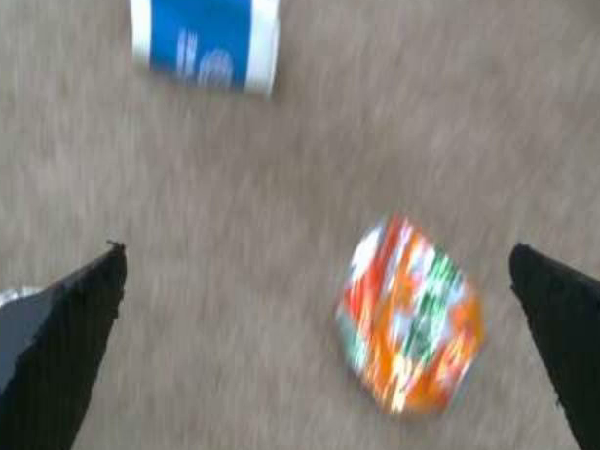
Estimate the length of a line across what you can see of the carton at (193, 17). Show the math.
True size: about 10.9 cm
Edges: (129, 3), (279, 38)
Size in pixels = sqrt((279 - 129)^2 + (38 - 3)^2) = 154 px
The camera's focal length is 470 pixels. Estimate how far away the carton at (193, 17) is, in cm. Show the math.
Depth = focal length * true size / size in pixels = 470 * 10.9 / 154 = 33.3 cm
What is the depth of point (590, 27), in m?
0.460
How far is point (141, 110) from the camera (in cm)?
33.2
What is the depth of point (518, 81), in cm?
41.5
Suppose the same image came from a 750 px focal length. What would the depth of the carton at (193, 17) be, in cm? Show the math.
Depth = focal length * true size / size in pixels = 750 * 10.9 / 154 = 53.1 cm
